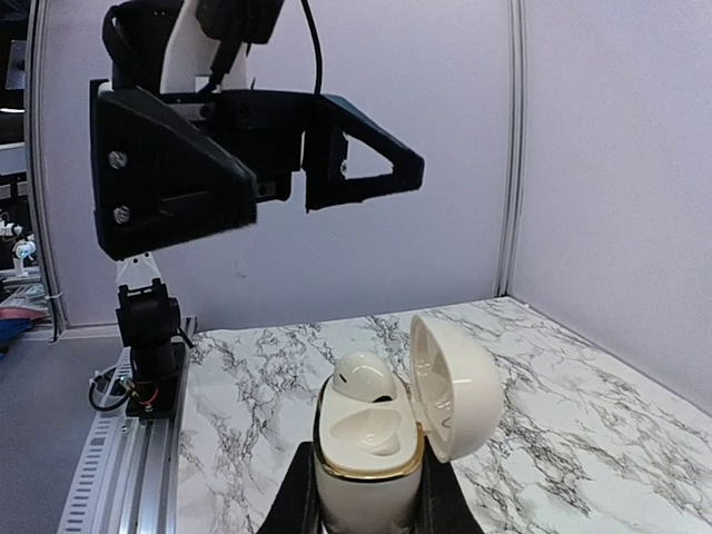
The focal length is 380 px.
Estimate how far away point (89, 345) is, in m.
0.586
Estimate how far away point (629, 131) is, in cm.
53.6
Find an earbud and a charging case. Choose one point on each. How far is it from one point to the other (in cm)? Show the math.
Earbud: at (364, 378), depth ≈ 9.0 cm
Charging case: at (369, 444), depth ≈ 7.1 cm
Gap in the image plane ≈ 0.8 cm
Depth gap = 9.0 - 7.1 = 1.9 cm
Straight-line distance = √(gap in the image plane² + depth gap²) = √(0.8² + 1.9²) = 2.1 cm
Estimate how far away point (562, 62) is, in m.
0.661
